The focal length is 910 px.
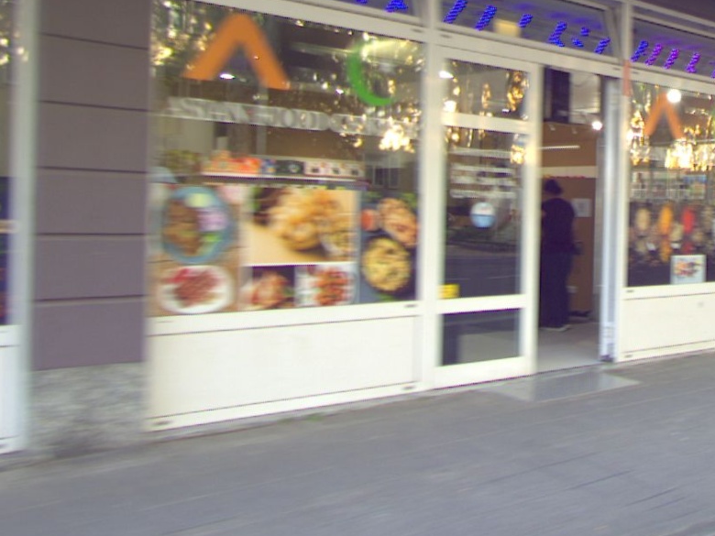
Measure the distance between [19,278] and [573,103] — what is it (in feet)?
21.4

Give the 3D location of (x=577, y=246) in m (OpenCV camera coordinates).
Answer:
(2.39, -0.22, 9.66)

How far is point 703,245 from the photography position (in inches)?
310

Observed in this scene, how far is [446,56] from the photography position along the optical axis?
619cm

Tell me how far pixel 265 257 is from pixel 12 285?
135 cm

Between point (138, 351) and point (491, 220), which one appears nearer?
point (138, 351)

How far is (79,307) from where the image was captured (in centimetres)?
492

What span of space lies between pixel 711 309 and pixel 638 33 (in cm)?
278

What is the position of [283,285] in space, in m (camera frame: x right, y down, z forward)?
(-0.42, 0.09, 5.63)

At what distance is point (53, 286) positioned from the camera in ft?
15.9

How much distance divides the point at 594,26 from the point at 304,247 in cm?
394

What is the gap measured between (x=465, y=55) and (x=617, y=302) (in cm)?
243

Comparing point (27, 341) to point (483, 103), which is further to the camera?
point (483, 103)

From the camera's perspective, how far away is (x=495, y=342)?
839cm

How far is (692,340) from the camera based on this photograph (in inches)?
311

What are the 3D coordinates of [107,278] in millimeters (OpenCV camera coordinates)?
(-1229, 38, 4950)

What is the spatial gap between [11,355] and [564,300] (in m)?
5.91

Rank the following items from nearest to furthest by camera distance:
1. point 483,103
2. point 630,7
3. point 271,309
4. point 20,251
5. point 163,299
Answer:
1. point 20,251
2. point 163,299
3. point 271,309
4. point 483,103
5. point 630,7

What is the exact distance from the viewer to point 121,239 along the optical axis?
4.97 metres

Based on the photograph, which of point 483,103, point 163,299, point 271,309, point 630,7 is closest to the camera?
point 163,299

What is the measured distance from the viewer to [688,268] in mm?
7805

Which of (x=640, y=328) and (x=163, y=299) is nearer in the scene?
(x=163, y=299)

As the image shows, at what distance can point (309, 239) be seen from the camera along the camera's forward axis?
18.8ft
